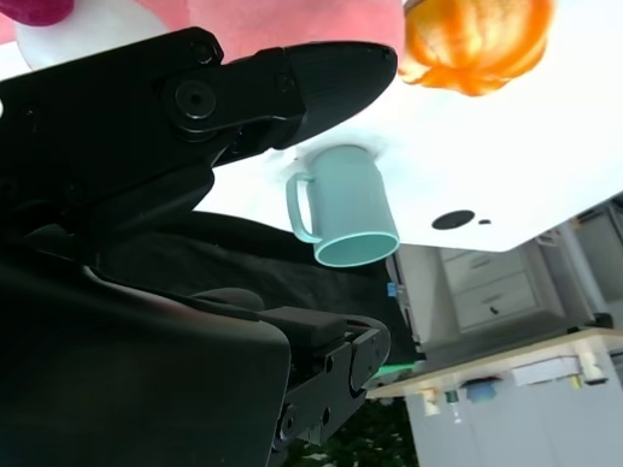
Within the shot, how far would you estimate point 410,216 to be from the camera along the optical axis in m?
0.61

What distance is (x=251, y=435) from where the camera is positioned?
0.262 feet

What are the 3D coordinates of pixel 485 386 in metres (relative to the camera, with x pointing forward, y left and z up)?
(2.237, -0.811, -0.718)

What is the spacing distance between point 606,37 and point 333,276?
0.73 m

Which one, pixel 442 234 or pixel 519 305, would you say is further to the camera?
pixel 519 305

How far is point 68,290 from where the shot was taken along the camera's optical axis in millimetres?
60

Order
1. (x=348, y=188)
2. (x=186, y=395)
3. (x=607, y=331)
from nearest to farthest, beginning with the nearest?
(x=186, y=395) < (x=348, y=188) < (x=607, y=331)

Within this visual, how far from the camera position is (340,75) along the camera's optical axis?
100 millimetres

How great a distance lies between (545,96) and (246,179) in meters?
0.28

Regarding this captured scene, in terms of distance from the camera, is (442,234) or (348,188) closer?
(348,188)

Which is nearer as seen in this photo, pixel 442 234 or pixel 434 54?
pixel 434 54

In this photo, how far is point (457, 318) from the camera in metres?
2.13

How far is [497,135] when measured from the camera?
0.47 metres

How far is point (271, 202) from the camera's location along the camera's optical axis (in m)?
0.52

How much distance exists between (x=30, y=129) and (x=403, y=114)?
37.6cm

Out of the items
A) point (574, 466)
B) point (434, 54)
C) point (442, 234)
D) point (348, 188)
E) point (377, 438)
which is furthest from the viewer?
point (377, 438)

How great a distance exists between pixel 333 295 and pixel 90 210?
0.95m

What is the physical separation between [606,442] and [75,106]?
234.5 cm

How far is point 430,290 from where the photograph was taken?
2.26m

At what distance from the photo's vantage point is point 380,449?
4838mm

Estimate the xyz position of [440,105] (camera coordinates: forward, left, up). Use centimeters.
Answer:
(40.8, -11.1, 11.1)

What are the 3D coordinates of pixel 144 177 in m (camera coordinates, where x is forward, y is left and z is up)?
(0.077, 0.028, 0.009)

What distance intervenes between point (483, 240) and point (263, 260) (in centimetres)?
41.2
